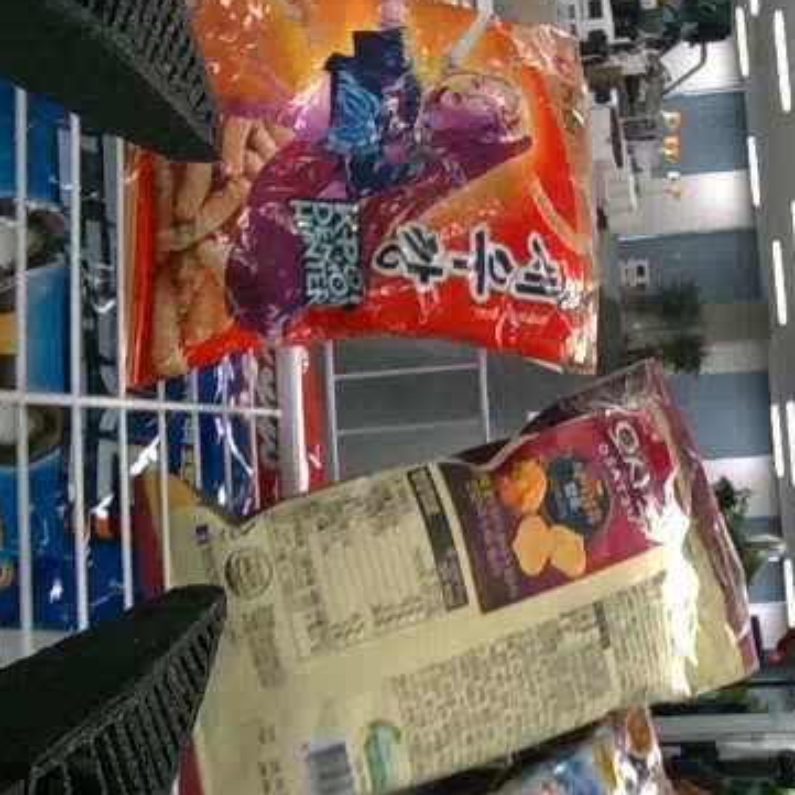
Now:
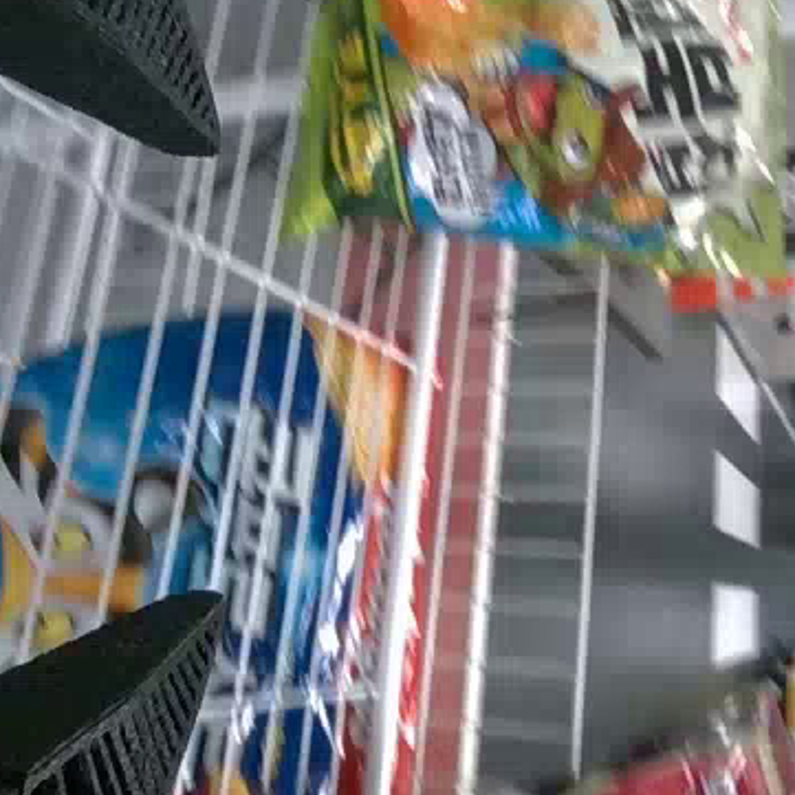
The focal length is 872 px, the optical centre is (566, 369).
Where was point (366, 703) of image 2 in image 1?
[271, 427]
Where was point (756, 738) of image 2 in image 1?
[647, 392]
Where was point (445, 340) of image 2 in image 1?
hidden
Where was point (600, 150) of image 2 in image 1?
out of view
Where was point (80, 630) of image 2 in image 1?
out of view
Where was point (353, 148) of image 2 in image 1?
out of view
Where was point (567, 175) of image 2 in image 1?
out of view
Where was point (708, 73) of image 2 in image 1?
out of view
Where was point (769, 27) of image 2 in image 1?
out of view
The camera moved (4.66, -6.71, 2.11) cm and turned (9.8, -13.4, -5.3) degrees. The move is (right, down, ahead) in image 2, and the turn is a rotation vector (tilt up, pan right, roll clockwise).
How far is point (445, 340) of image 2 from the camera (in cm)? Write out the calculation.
In image 1: hidden, so can't triangulate
Estimated depth ≈ 45.5 cm
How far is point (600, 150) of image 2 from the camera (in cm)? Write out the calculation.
In image 1: out of view, so can't triangulate
Estimated depth ≈ 36.9 cm
